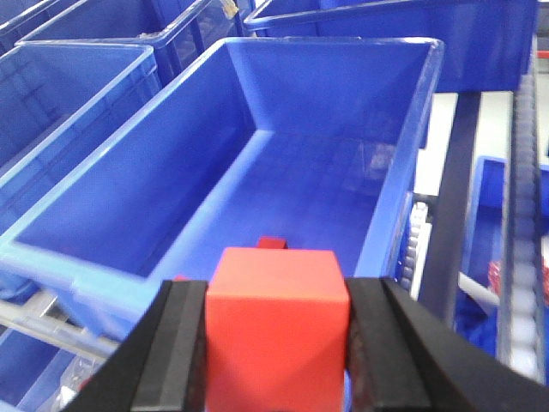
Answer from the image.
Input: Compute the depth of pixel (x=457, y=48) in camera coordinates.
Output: 0.672 m
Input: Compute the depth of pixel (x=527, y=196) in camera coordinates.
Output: 0.569 m
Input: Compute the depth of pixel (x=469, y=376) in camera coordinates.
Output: 0.068 m
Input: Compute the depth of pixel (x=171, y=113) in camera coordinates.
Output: 0.591 m
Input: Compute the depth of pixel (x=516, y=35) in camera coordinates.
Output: 0.633 m
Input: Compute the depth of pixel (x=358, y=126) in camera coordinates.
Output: 0.686 m
